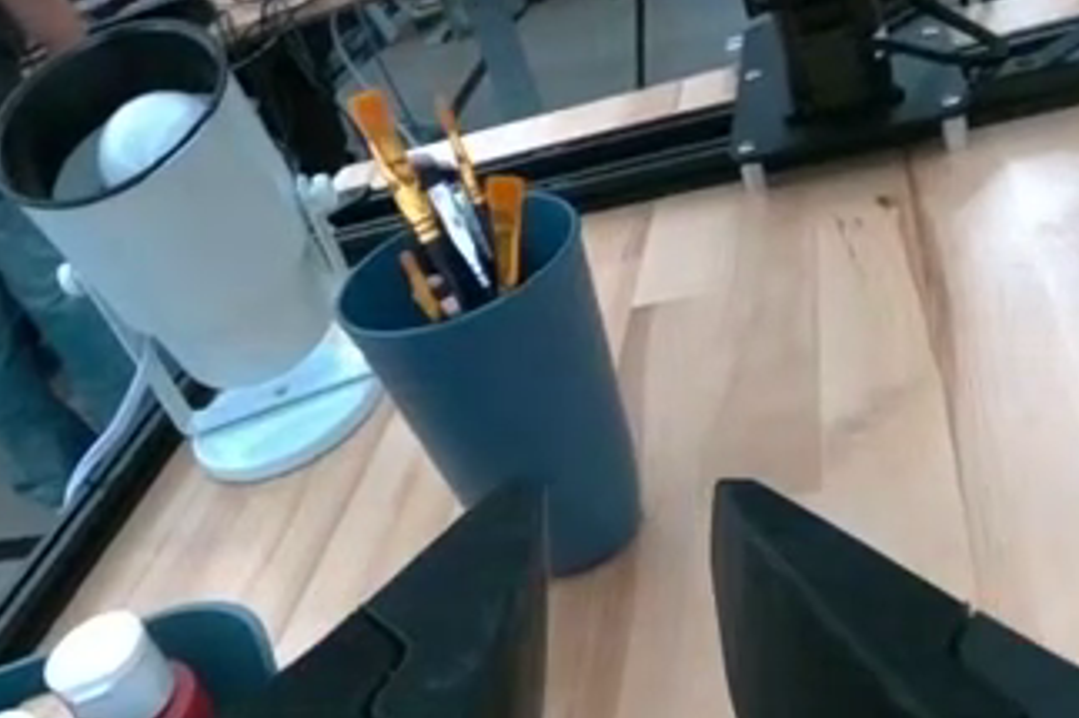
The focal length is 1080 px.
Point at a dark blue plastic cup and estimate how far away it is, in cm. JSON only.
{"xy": [502, 375], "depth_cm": 33.7}
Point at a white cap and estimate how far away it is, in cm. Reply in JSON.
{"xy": [108, 669], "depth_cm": 27.8}
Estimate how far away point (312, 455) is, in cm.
52.4
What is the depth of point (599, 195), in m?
0.64
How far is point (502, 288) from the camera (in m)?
0.34
